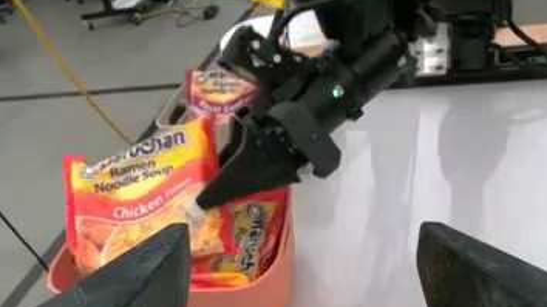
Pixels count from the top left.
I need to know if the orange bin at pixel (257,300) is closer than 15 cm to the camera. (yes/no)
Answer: no
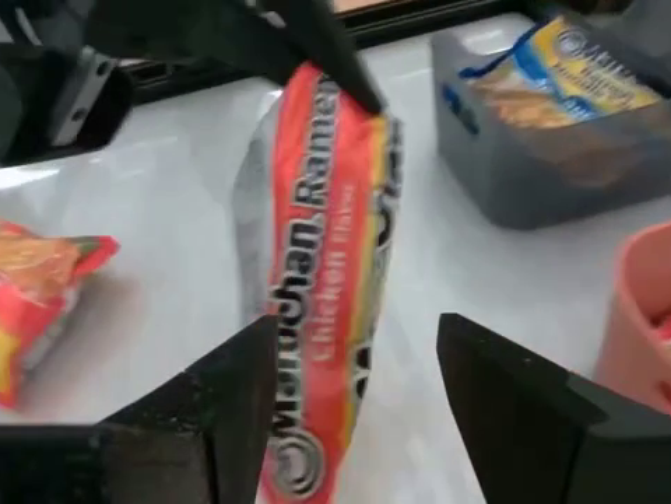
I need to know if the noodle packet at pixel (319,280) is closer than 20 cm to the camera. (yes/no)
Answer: yes
